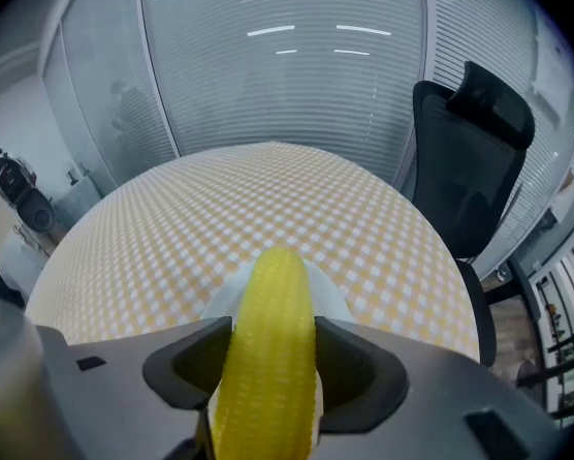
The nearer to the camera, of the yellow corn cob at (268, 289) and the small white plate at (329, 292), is the yellow corn cob.
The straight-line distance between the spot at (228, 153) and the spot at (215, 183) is 221 mm.
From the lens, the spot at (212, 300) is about 119 mm away.
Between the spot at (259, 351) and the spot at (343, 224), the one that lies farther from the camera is the spot at (343, 224).
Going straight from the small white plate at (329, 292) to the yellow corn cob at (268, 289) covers 57 mm.
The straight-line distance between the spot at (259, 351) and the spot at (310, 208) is 191 mm.
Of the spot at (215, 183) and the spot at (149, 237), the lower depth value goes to the spot at (149, 237).
